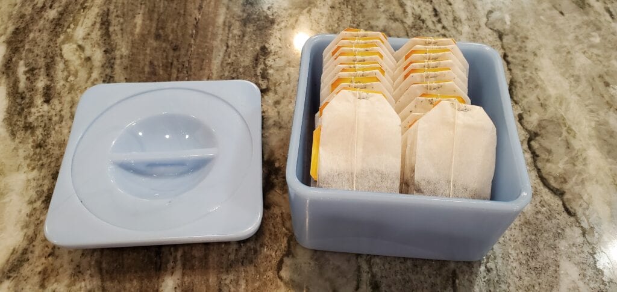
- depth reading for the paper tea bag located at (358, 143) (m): 0.354
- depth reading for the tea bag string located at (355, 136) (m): 0.353
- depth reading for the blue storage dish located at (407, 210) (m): 0.335
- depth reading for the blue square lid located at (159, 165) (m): 0.430
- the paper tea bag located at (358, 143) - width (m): 0.048
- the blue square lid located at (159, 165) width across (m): 0.110
